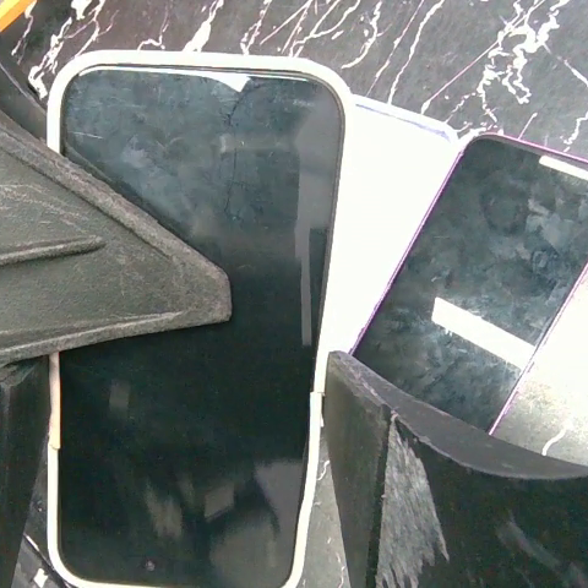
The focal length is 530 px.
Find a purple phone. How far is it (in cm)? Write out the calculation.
Position in the image: (522, 214)
Endpoints: (419, 231), (562, 309)
Size in pixels = √((562 - 419)² + (309 - 231)²) = 163 px
Real size ≈ 7.1 cm
Distance from the camera = focal length × real size / size in pixels = 530 × 7.1 / 163 = 23.1 cm
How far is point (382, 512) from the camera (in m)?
0.095
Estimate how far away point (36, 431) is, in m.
0.129
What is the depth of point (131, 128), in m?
0.127
